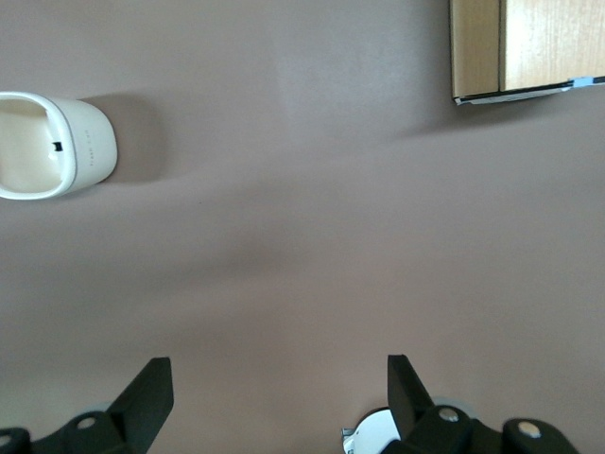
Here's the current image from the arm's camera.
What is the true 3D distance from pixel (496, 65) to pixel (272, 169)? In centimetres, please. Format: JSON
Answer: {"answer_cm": 32.9}
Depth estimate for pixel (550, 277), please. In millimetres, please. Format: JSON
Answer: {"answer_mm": 620}
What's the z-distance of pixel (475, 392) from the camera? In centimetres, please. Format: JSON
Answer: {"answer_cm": 68.7}
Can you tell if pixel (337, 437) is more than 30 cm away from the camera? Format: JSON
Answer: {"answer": true}
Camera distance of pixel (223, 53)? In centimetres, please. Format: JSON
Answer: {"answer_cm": 52.8}
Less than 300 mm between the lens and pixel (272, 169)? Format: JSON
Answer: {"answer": false}
